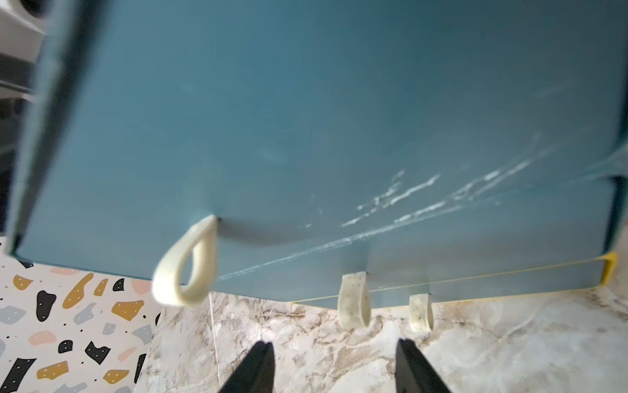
depth of the spot at pixel (x=240, y=380) (m)	0.07
the spot at pixel (x=20, y=41) rearward offset from the spot at pixel (x=611, y=251) (m)	0.08
the spot at pixel (x=74, y=373) depth value (m)	0.55
the spot at pixel (x=593, y=269) vs the spot at pixel (x=627, y=259) nearer camera	spot at pixel (x=593, y=269)
camera range to the spot at pixel (x=64, y=384) (m)	0.54
